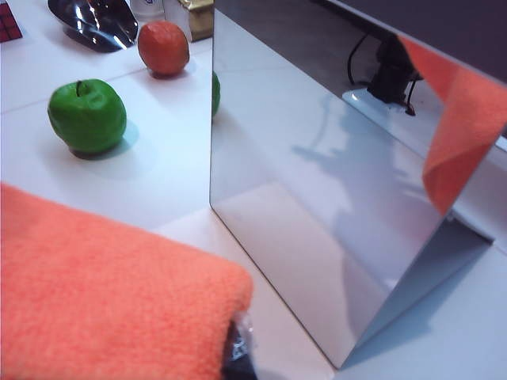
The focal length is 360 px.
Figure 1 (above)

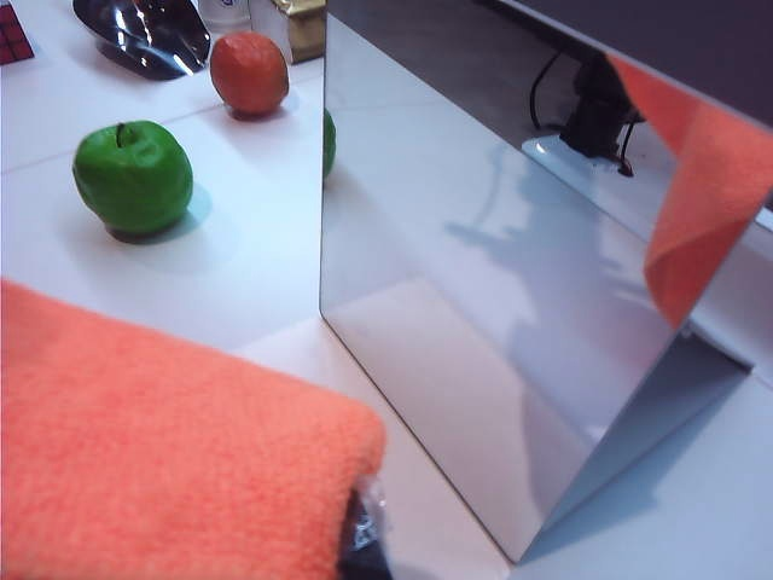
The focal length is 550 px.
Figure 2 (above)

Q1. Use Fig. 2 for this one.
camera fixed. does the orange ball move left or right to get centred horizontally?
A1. right

